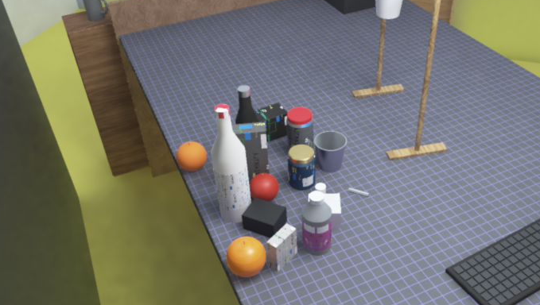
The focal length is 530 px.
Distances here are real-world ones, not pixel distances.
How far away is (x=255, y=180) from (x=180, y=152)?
230mm

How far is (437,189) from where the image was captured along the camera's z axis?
1304mm

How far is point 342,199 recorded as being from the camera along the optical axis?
1.297 meters

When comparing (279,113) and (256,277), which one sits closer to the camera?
(256,277)

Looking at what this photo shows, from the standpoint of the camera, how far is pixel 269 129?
1.470m

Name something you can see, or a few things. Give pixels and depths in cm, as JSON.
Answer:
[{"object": "jar", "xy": [301, 167], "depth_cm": 127.6}, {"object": "keyboard", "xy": [529, 260], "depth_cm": 109.8}]

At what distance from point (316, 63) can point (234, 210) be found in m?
0.777

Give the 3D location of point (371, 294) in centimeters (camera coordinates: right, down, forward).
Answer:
(20.5, 28.8, 107.8)

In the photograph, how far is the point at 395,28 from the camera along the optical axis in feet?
6.573

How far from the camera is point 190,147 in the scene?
1.379 m

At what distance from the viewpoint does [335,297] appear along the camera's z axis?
1078mm

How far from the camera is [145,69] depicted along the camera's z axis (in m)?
1.867

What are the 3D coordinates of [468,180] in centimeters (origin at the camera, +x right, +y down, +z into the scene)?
(49.5, 7.1, 132.2)

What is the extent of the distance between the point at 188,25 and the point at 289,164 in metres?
1.058

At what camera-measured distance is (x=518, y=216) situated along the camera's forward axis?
121.8 cm

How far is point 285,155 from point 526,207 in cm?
61.0

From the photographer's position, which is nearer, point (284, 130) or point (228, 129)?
point (228, 129)

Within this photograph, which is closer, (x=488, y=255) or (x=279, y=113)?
(x=488, y=255)
